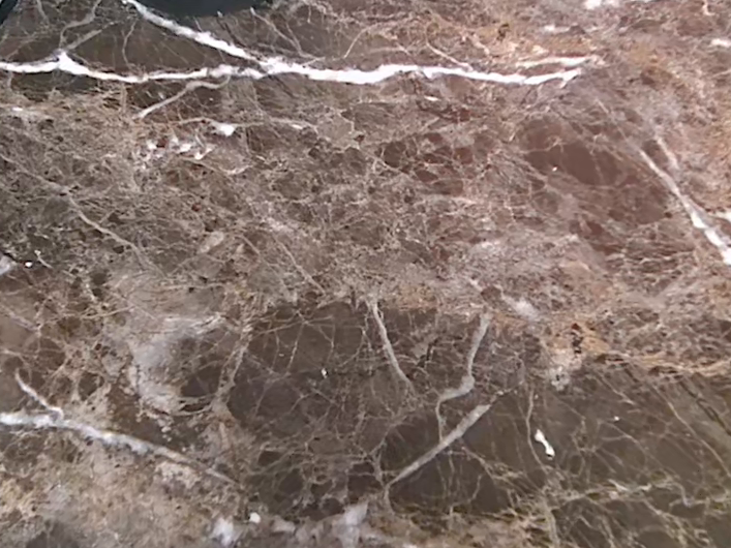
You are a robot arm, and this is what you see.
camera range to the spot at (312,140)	31.2 centimeters
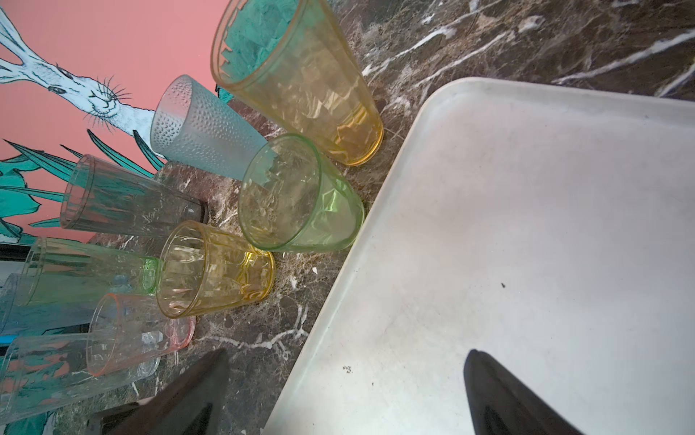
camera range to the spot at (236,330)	30.1 centimeters
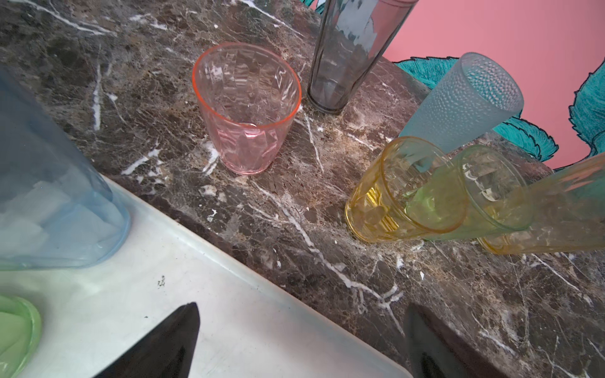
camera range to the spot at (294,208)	23.7 centimeters
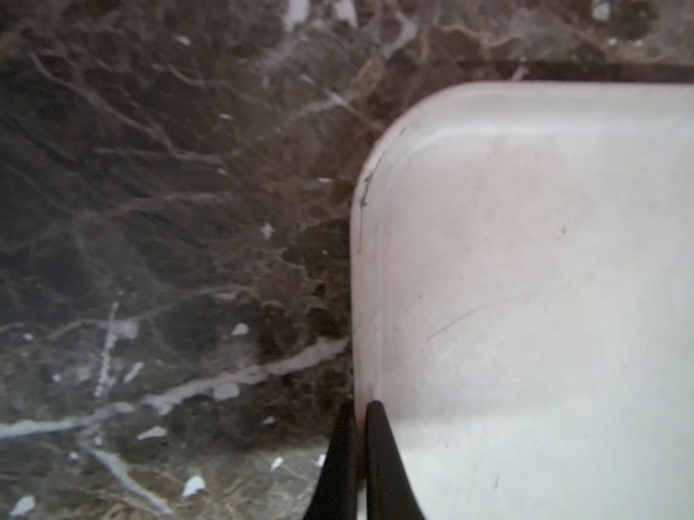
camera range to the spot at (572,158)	8.6 centimeters
